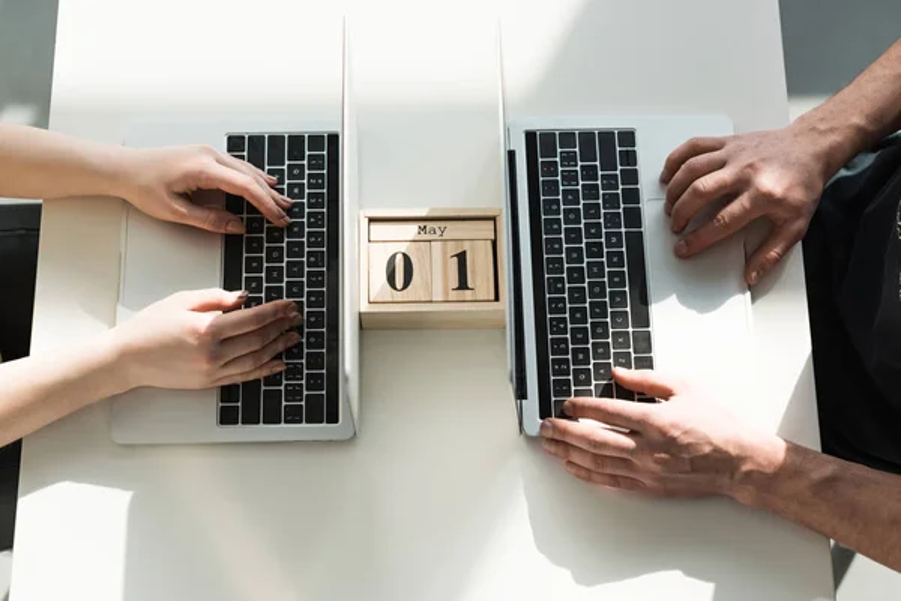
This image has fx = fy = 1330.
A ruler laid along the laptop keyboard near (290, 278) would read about 0.3m.
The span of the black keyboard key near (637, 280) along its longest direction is 0.1m.
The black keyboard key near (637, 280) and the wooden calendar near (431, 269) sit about 0.2m from each other.
